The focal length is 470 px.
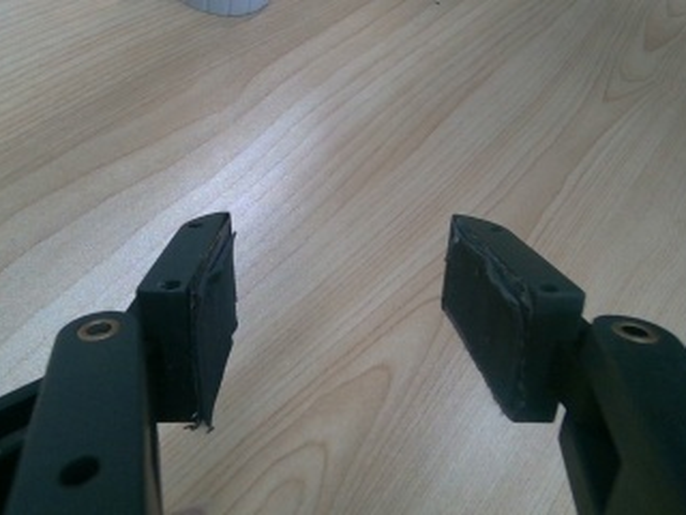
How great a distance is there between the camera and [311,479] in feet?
0.50

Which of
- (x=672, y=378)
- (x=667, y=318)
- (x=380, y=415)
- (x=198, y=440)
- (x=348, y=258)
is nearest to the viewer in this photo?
(x=672, y=378)

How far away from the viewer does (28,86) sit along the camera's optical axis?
0.17 m

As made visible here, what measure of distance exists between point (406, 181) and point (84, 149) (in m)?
0.13

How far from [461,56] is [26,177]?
0.718ft

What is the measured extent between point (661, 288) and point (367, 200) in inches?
6.01

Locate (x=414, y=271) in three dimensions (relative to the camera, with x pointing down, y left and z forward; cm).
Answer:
(0.6, -2.9, 19.5)

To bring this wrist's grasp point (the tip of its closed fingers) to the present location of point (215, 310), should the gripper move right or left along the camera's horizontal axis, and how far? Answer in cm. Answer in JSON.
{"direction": "left", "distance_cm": 2.7}

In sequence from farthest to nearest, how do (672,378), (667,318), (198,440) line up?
(667,318)
(198,440)
(672,378)

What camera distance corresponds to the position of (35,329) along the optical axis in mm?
142

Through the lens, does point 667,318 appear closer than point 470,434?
No

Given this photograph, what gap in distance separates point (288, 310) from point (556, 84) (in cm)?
21.1

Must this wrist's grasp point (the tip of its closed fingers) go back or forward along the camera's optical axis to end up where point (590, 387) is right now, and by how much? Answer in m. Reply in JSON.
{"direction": "back", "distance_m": 0.037}

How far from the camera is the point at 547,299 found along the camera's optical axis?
8.0 centimetres

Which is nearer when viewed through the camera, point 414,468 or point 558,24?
point 414,468

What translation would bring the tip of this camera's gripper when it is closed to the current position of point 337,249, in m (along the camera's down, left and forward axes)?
(-0.005, 0.004, 0.076)

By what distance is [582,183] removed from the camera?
0.25 m

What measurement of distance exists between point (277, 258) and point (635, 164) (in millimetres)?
213

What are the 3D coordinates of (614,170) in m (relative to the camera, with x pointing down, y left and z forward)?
(-0.047, -0.145, 0.259)

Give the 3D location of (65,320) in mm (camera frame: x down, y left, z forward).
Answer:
(21, 91, 146)

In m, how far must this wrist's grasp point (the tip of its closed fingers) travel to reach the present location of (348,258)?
0.08

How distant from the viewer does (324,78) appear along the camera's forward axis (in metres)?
0.22

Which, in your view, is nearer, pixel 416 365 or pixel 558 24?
pixel 416 365

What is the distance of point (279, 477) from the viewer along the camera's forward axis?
0.488ft

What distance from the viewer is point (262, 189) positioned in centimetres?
18.7

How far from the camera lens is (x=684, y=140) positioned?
0.29 m

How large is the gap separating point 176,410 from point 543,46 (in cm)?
29.5
